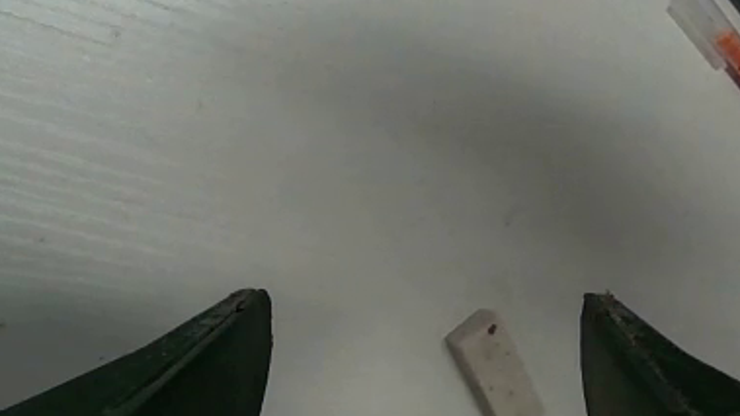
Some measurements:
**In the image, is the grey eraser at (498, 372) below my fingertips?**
yes

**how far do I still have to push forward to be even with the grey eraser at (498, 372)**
6 cm

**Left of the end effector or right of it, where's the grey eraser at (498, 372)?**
right

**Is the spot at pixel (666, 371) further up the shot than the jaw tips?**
no

